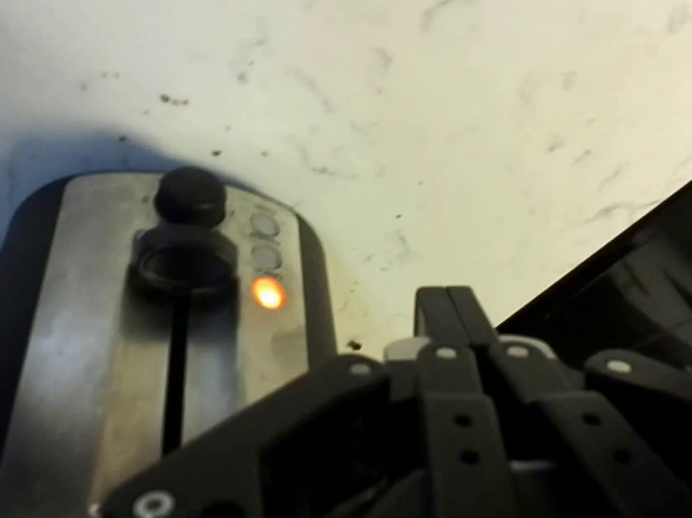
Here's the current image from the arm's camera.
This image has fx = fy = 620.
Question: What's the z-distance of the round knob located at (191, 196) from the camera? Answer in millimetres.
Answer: 259 mm

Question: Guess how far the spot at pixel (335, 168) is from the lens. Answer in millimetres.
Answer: 304 mm

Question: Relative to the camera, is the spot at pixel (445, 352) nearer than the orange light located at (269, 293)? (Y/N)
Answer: Y

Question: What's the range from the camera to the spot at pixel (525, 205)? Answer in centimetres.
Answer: 33.9 cm

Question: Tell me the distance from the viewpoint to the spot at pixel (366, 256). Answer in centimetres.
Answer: 34.7 cm

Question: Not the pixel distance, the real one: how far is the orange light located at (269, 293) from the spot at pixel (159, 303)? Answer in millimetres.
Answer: 46 mm

